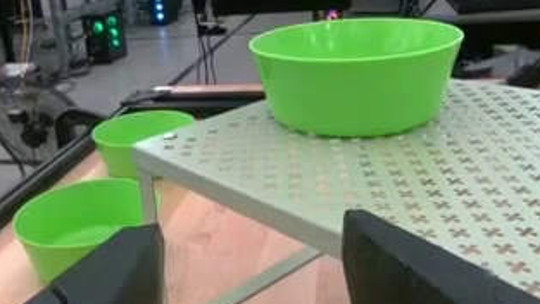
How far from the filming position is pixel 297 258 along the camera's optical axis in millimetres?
436

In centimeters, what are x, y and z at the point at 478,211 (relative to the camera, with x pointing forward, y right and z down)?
(22.3, 7.8, 2.2)

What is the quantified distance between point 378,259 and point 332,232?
125 millimetres

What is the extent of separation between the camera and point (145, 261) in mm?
84

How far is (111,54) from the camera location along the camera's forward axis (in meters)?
4.682

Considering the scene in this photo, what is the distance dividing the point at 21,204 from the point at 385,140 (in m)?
0.374

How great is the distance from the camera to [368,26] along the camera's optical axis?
38.6cm

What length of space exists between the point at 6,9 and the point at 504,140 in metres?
4.305

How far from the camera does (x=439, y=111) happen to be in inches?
12.88

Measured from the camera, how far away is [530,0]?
99.9cm

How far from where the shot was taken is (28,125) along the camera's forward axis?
2.374 meters

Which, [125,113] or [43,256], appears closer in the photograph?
[43,256]

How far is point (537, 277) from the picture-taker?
182 mm

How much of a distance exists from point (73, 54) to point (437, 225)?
4.720 m

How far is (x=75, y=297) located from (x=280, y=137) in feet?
0.820

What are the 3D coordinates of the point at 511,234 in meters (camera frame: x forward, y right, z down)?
(0.207, 0.083, 0.028)

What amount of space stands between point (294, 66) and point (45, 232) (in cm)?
27.5

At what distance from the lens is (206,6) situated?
114.1 cm

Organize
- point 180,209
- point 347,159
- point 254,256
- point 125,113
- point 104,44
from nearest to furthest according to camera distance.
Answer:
point 347,159 < point 254,256 < point 180,209 < point 125,113 < point 104,44

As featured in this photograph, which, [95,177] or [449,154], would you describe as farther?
[95,177]

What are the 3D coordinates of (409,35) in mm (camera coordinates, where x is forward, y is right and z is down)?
(369, 88, -75)

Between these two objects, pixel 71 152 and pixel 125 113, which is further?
pixel 125 113

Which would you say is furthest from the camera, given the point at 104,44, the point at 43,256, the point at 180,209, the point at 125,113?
the point at 104,44
